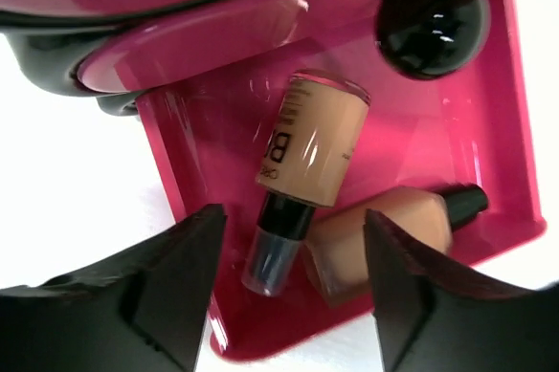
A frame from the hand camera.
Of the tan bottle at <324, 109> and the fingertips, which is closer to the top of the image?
The tan bottle at <324, 109>
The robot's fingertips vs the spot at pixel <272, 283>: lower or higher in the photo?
Higher
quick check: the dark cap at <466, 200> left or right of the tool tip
Right
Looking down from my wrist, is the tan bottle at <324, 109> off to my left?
No
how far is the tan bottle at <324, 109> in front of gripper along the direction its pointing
Approx. 3.4 centimeters
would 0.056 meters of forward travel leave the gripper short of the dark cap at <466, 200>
No
